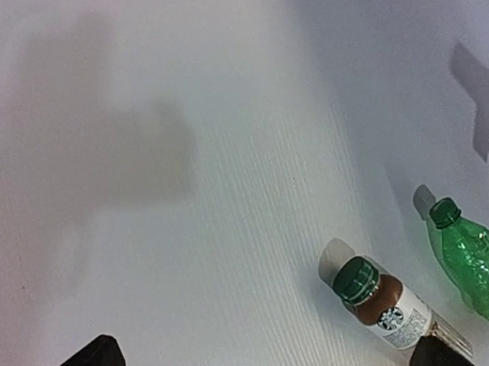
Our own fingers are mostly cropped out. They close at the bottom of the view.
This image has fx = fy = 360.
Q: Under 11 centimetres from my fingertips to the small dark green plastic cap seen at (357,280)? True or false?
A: False.
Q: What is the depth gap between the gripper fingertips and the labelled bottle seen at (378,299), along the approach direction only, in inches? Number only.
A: 6.1
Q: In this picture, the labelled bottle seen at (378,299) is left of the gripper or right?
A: right
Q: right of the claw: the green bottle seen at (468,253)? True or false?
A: True.
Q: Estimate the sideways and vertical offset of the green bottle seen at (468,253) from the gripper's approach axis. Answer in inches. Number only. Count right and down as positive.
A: 8.3, 5.0
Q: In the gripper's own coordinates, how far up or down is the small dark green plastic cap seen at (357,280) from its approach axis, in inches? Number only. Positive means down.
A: 4.6
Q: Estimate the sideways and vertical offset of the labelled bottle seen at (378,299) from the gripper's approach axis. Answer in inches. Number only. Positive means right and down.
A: 3.8, 5.2
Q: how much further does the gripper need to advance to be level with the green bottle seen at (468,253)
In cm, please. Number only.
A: 20.7
